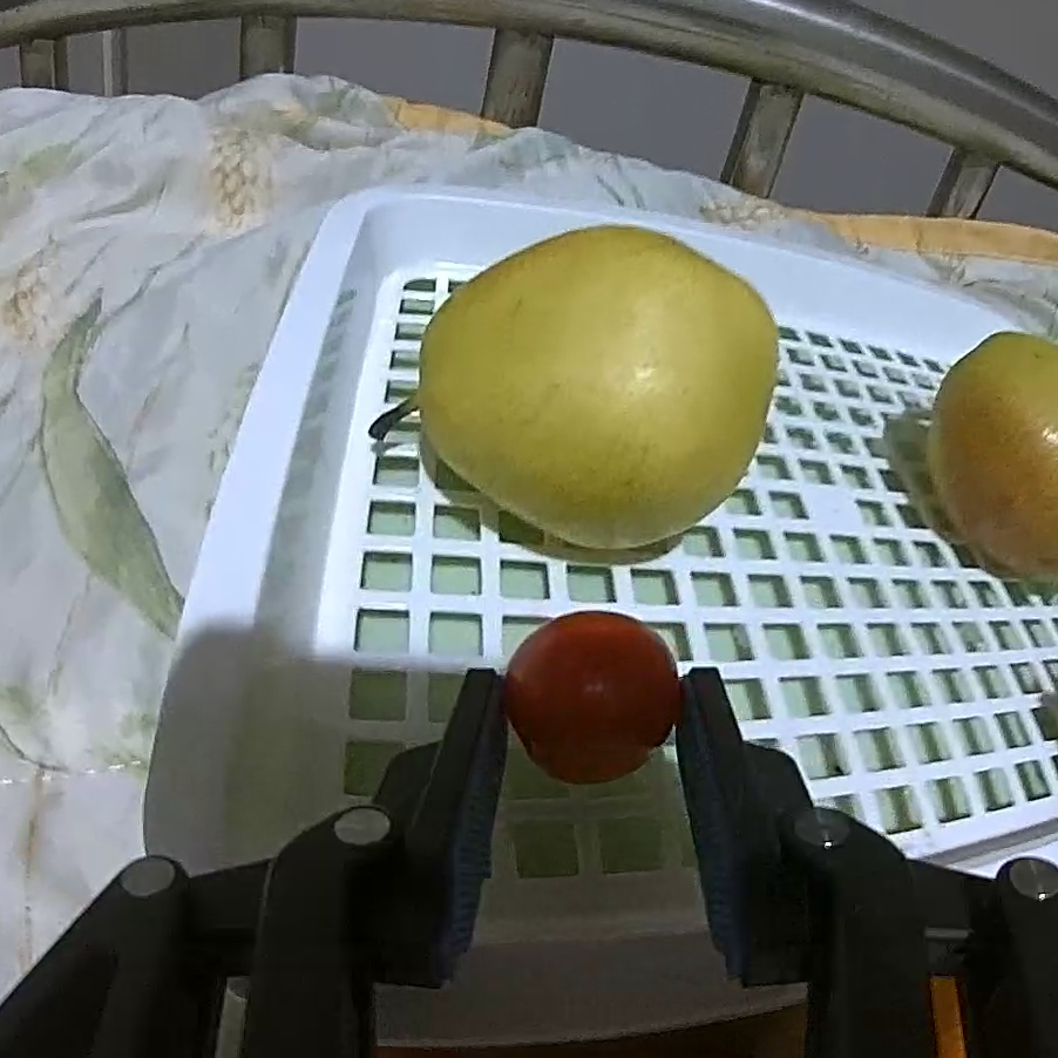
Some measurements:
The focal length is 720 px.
Does the width of the small red fruit seen at (x=592, y=694) exceed 0.73 inches? Reply YES or NO.
YES.

Looking at this image, is the white slotted tray seen at (x=270, y=446) placed to the right or the left of the small red fruit seen at (x=592, y=694)?
Left.

In the photo, compared with the white slotted tray seen at (x=270, y=446), is the small red fruit seen at (x=592, y=694) down or up?
Down.

